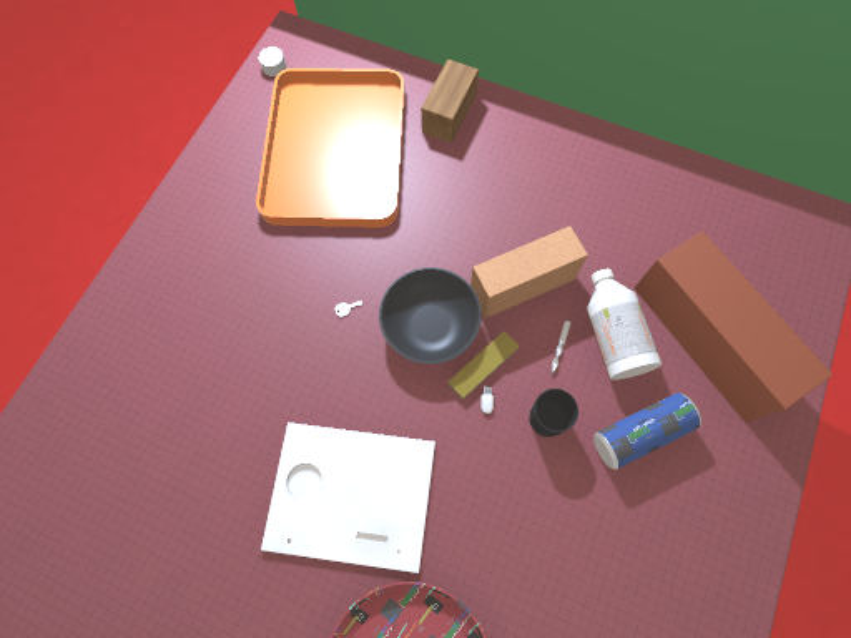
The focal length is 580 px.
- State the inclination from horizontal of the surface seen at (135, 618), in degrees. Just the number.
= 0
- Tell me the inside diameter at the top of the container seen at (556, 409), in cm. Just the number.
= 5
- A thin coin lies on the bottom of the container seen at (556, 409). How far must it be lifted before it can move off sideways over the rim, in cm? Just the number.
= 6
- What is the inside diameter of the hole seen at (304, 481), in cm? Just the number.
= 5
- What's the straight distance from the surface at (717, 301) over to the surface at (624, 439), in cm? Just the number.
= 22
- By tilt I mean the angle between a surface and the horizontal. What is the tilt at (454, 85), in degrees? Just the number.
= 0
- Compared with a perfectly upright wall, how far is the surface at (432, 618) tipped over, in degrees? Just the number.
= 90
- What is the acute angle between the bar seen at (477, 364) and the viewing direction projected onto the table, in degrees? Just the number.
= 51
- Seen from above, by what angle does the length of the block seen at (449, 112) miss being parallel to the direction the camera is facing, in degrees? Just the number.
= 28
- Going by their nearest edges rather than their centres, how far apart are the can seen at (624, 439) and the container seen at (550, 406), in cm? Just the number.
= 4
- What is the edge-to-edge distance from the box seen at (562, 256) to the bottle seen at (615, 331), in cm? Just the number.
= 2
